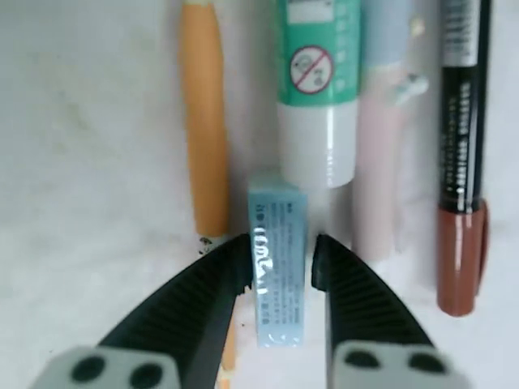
**How wide do my fingers need to spread to hold the light blue eraser?**
2 cm

**Please report the distance between the lens and the black marker.**
13 cm

**i need the depth for the pale pink pen**
13 cm

